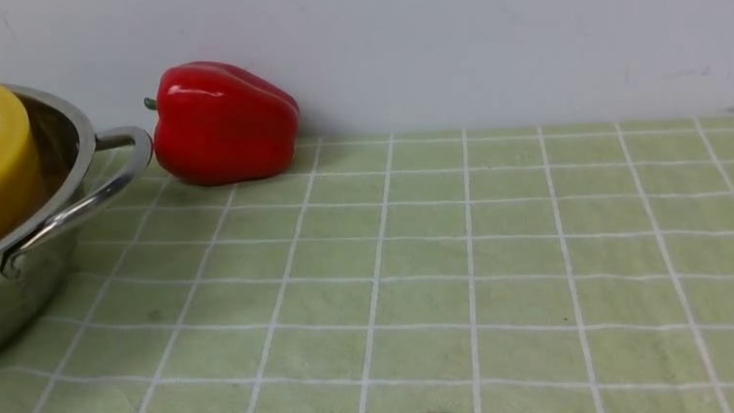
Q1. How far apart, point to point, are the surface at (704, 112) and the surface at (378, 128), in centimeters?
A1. About 18.0 centimeters, straight-line.

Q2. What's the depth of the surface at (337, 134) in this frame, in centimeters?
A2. The surface at (337, 134) sits about 52.4 centimeters away.

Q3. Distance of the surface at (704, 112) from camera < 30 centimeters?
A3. No.

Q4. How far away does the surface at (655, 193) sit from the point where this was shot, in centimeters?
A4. 43.7 centimeters or so.

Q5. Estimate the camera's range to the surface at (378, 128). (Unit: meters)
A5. Looks like 0.525 meters.

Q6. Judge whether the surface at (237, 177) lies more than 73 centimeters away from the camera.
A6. No.

